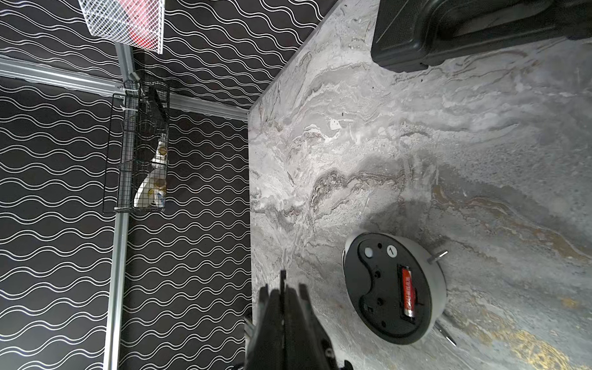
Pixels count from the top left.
Which is the more distant of point [335, 273] and point [269, 245]? Tell me briefly.

The farther one is point [269, 245].

Which has the larger distance to the camera, point [362, 317] or point [30, 237]? Tell me briefly.

My answer is point [30, 237].

What distance is point [221, 44] from the camera at in millimetres? Roughly is fine. Tell me briefly.

Point [221, 44] sits about 539 mm away.

What's the z-distance of point [287, 36] from the camera in millimetres? Roughly is fine. Tell me briefly.

Maybe 522 mm.

If I'm looking through this camera, how far away is point [305, 181] in millimetres? Roughly is fine. Tell me briefly.

About 511 mm.

